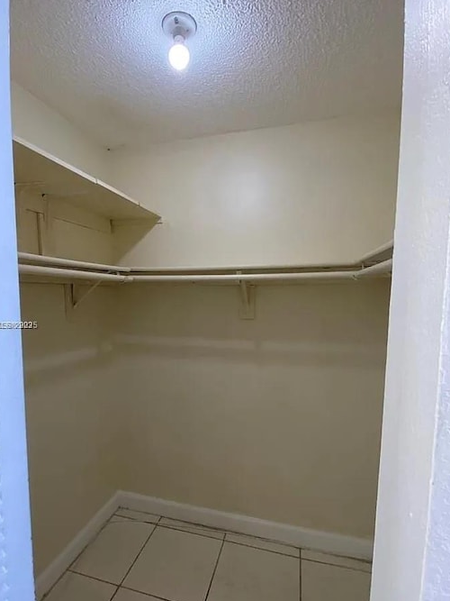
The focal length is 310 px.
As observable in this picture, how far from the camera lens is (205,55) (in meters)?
1.25

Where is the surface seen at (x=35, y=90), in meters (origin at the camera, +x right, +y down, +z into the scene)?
(-0.84, -0.91, 1.40)

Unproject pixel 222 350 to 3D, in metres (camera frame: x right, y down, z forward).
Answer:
(-0.02, 0.31, 1.86)

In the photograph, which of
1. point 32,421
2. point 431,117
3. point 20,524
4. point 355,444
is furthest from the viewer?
point 355,444

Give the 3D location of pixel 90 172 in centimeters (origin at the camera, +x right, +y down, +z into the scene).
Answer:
(-78, -72, 182)

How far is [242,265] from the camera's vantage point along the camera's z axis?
1.78m

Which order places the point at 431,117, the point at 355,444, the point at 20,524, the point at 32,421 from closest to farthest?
the point at 431,117 → the point at 20,524 → the point at 32,421 → the point at 355,444

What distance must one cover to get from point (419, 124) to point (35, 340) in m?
1.54

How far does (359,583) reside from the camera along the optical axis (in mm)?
1512

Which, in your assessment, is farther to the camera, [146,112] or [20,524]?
[146,112]

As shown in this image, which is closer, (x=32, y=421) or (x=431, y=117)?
(x=431, y=117)

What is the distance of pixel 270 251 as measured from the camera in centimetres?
179

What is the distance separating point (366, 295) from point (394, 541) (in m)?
1.39

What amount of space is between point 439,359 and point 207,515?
2.01 metres

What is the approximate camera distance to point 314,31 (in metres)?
1.18

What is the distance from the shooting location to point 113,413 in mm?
1970

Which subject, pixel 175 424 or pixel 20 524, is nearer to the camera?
pixel 20 524

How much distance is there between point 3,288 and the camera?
1.66 feet

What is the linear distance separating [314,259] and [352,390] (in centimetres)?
74

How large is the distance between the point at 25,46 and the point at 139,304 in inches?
49.4

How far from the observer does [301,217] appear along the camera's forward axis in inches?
69.5

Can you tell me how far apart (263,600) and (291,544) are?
0.41 metres

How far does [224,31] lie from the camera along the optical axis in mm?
1157
